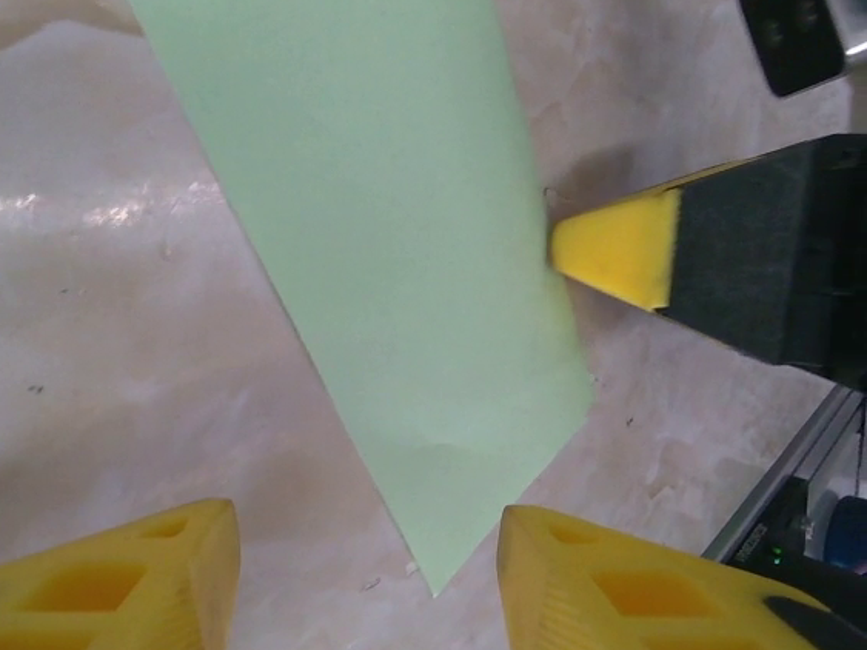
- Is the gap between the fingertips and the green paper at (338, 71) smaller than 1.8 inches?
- No
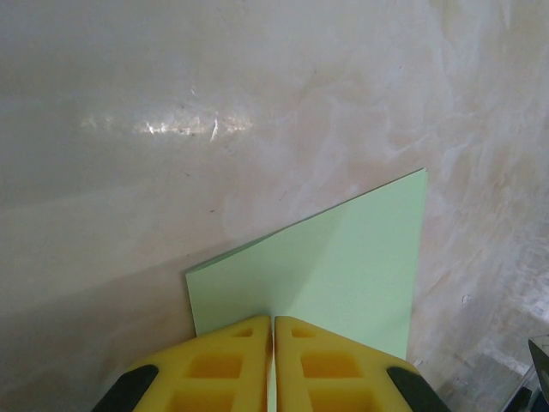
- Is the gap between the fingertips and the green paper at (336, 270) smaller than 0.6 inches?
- No
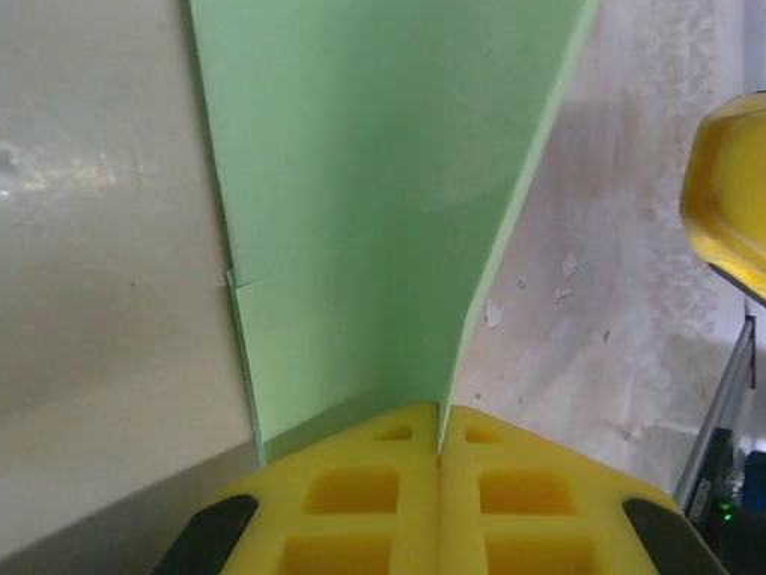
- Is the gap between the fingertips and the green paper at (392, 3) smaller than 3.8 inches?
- Yes
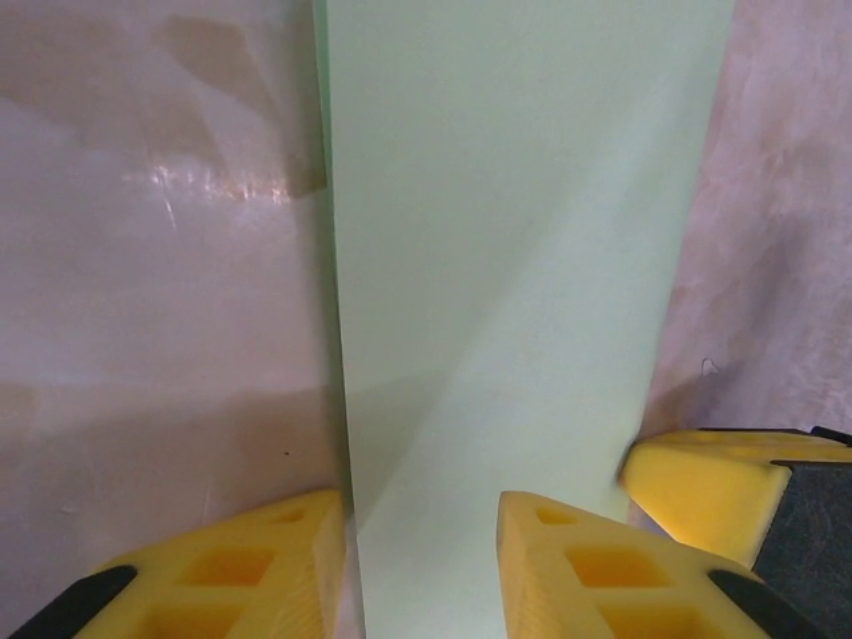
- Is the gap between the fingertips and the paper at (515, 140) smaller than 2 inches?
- No
